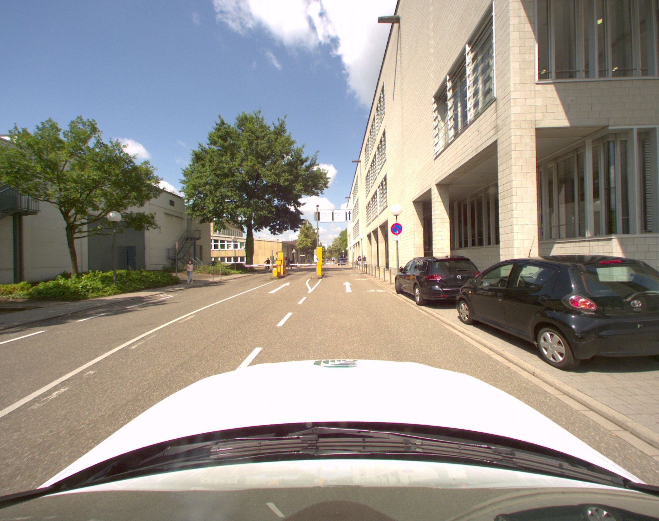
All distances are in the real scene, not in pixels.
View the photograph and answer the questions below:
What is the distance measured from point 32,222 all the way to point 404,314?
69.9 feet

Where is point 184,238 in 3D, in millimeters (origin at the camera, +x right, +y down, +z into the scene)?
(-16743, -2520, 31393)

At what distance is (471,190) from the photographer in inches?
556

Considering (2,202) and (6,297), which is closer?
(6,297)

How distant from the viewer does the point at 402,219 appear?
62.2ft

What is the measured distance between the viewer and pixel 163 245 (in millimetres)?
27591

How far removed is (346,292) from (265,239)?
40.9 meters

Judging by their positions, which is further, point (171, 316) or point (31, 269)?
point (31, 269)

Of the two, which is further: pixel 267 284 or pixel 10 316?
pixel 267 284

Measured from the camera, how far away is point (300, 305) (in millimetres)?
8703

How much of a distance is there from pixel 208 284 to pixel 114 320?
36.3ft

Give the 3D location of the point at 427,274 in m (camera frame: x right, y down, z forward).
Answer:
(2.82, 0.39, 7.72)

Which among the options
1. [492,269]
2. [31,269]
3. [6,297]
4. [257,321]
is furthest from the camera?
[31,269]

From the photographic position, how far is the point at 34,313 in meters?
8.38

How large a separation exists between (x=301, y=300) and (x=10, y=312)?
364 inches

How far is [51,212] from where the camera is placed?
16.8 m

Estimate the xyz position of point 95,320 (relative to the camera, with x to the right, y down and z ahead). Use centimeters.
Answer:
(-644, 162, 754)

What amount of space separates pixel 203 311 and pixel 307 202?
2489 centimetres

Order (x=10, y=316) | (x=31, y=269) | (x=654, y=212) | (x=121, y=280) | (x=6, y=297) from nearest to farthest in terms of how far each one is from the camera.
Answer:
(x=654, y=212) → (x=10, y=316) → (x=6, y=297) → (x=121, y=280) → (x=31, y=269)

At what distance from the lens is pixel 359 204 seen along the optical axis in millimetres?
48593

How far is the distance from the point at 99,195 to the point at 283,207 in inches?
808

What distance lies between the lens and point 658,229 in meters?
7.18

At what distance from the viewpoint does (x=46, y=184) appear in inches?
471
